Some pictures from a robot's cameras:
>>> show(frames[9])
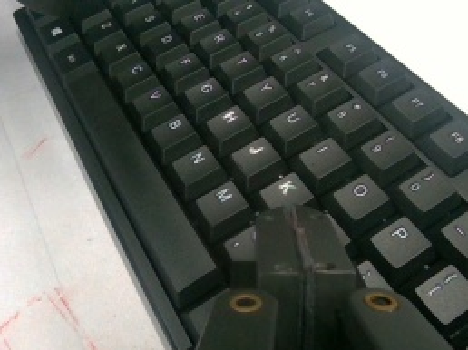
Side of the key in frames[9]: right.
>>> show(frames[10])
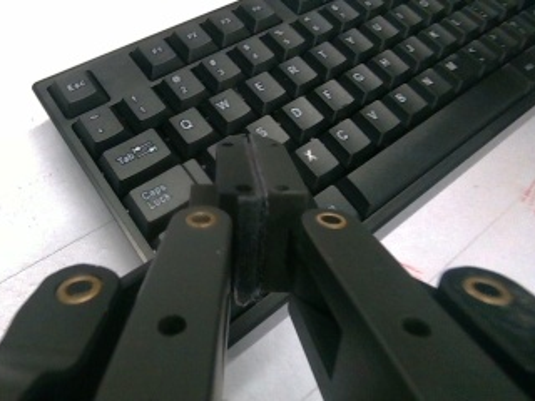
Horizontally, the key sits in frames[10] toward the left.
